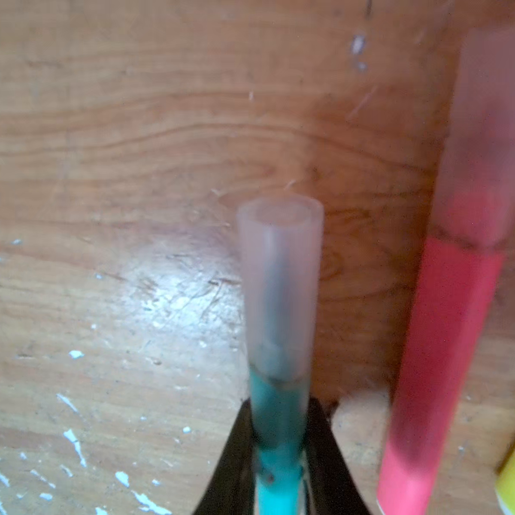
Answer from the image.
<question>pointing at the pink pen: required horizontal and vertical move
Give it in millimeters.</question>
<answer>Approximately 39 millimetres to the right and 38 millimetres up.</answer>
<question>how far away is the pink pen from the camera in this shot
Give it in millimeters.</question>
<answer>68 millimetres, roughly.</answer>
